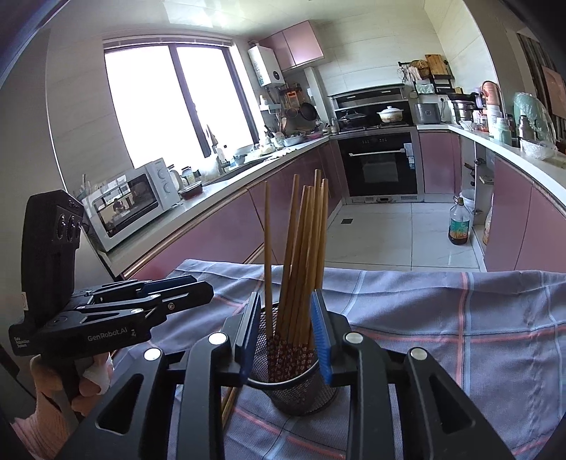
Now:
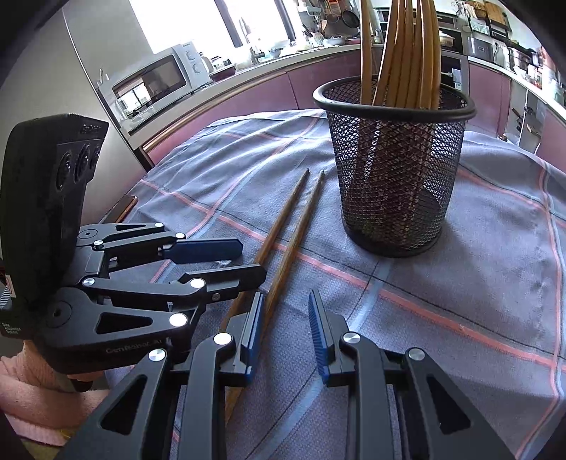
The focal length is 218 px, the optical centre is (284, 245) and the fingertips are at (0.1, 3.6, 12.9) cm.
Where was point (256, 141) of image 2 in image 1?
[215, 304]
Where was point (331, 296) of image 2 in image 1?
[259, 438]
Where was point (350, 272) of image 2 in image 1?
[271, 425]
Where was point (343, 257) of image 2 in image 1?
[267, 416]
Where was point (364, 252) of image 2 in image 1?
[280, 413]
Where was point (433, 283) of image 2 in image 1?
[321, 432]
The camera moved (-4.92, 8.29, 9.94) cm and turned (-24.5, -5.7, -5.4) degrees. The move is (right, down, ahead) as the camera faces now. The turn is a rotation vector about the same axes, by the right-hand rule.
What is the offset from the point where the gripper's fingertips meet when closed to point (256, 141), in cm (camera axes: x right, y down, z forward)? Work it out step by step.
Match in image 1: (215, 304)
Lens distortion: too large to triangulate
Depth by eye: about 28.9 cm
Right of the camera: about -4.0 cm
Down from the camera: about -15.1 cm
Offset = (right, down, depth) - fingertips = (-4.0, -15.1, 28.9) - (0.1, 3.6, 12.9) = (-4.1, -18.7, 16.0) cm
Between the fingers? no
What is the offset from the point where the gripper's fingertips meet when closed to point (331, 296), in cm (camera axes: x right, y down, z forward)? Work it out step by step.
Match in image 1: (259, 438)
Lens distortion: too large to triangulate
Depth by eye: about 12.8 cm
Right of the camera = (x - centre x) * depth / focal length = (331 - 284) * 12.8 / 218 = 2.8 cm
Down from the camera = (y - centre y) * depth / focal length = (296 - 245) * 12.8 / 218 = 3.0 cm
Offset = (right, down, depth) - fingertips = (2.8, 3.0, 12.8) - (0.1, 3.6, 12.9) = (2.7, -0.6, -0.1) cm
Between the fingers? maybe
